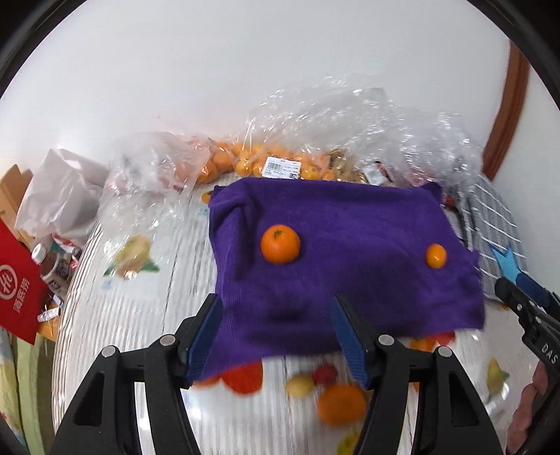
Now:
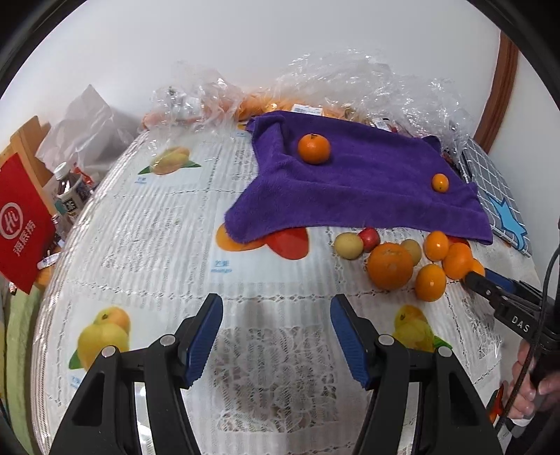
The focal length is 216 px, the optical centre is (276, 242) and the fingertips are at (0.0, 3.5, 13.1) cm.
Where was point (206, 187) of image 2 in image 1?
[165, 305]
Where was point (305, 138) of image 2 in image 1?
[268, 234]
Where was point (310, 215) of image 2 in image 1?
[270, 347]
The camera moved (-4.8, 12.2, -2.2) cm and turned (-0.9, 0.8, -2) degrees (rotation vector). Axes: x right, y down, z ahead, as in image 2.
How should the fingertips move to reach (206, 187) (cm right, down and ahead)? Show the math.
In image 1: (165, 305)
Lens distortion: too large to triangulate
Depth by eye ≈ 22.7 cm
Right of the camera ≈ -7.9 cm
Down from the camera ≈ -6.1 cm
From the fingertips = (right, down, depth) - fingertips = (-7.9, -6.1, 22.7) - (0.0, 3.5, 13.1) = (-7.9, -9.6, 9.6) cm
Between the fingers? no
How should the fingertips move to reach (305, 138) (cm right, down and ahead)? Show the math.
In image 1: (268, 234)
Lens distortion: too large to triangulate
Depth by eye ≈ 25.0 cm
Right of the camera ≈ 3.6 cm
Down from the camera ≈ -13.2 cm
From the fingertips = (right, down, depth) - fingertips = (3.6, -13.2, 25.0) - (0.0, 3.5, 13.1) = (3.6, -16.7, 11.9) cm
Between the fingers? no
